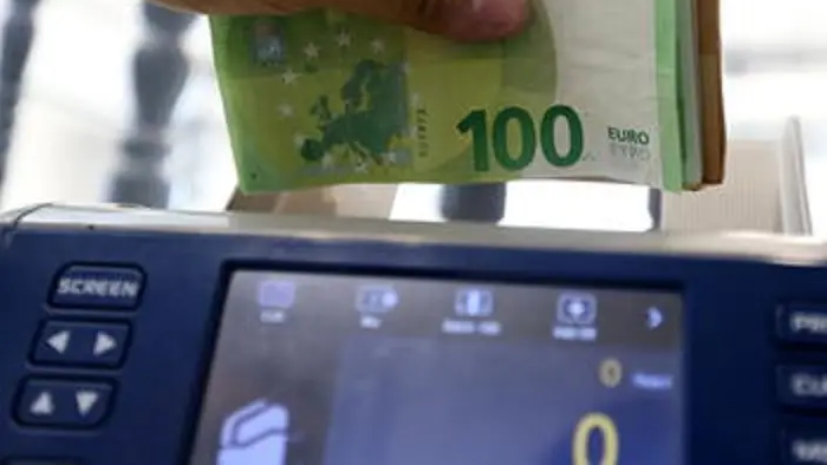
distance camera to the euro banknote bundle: 56 centimeters
